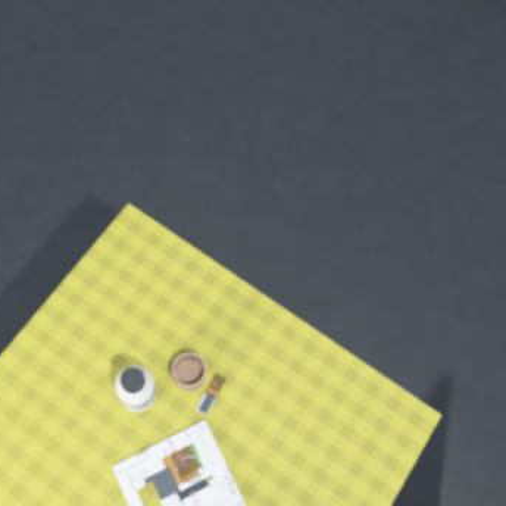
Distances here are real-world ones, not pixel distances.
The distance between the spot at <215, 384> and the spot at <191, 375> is 3.4 centimeters.
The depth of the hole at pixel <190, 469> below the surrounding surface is 0.8 centimeters.
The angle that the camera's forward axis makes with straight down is 21 deg.
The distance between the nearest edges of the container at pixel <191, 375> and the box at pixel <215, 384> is 0.9 centimeters.
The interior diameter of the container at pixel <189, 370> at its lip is 3.9 centimeters.
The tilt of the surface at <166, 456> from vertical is 90 deg.
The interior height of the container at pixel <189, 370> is 2.4 centimeters.
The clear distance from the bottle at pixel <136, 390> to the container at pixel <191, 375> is 2.6 centimeters.
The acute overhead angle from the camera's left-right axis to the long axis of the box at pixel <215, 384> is 62 deg.
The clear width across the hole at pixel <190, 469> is 3.3 centimeters.
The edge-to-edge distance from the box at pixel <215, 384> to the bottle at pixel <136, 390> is 5.7 centimeters.
